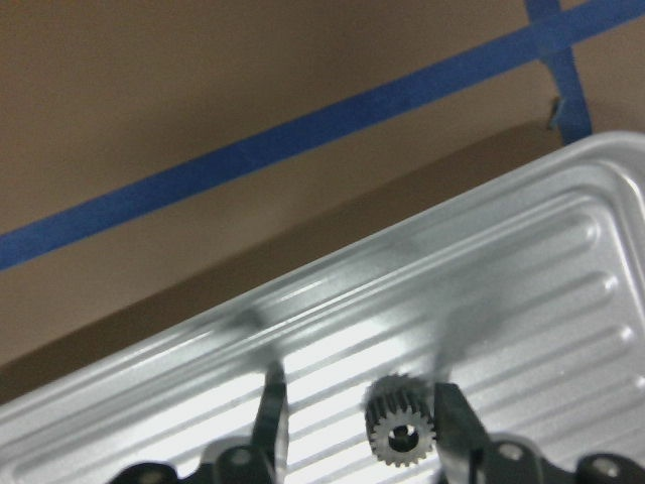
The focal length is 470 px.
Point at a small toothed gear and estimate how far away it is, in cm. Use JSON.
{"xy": [399, 426], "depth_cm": 15.4}
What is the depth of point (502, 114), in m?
0.142
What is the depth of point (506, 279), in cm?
15.0
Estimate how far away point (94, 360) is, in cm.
15.1
